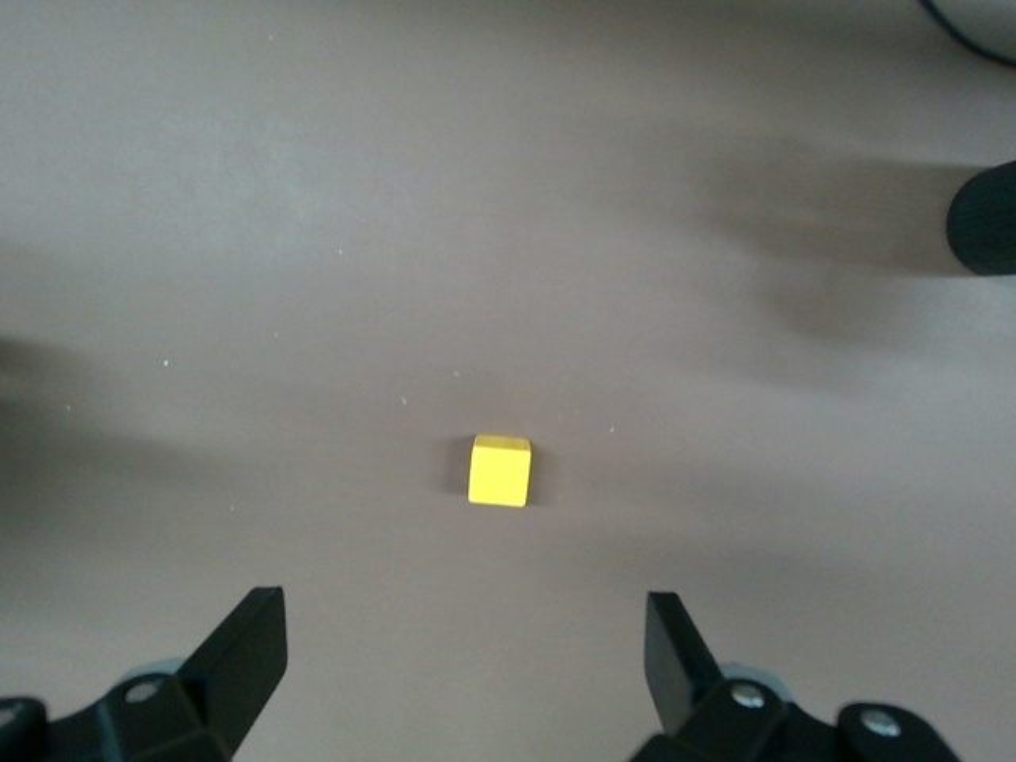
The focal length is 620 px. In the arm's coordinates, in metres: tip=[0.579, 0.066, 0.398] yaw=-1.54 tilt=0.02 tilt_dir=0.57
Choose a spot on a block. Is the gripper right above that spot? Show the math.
Block: at (497, 472)
Spot straight below the gripper: (501, 405)
Offset right in the picture ≈ -0.004 m
Offset up in the picture ≈ -0.050 m
Picture right, in the arm's axes = (cos(yaw), sin(yaw)) = (cos(-1.54), sin(-1.54)) = (0.031, -1.000)
Picture up, in the arm's axes = (-sin(yaw), cos(yaw)) = (1.000, 0.031)
Move = offset right × picture right + offset up × picture up = -0.004 × (0.031, -1.000) + (-0.050) × (1.000, 0.031) = (-0.050, 0.002) m
Goal = tip + move = (0.579, 0.066) + (-0.050, 0.002) = (0.529, 0.068) m
Distance to move = √((-0.050)² + 0.002²) = 0.050 m
Lined up (within 0.02 m)? 0.050 ≥ 0.02, so no
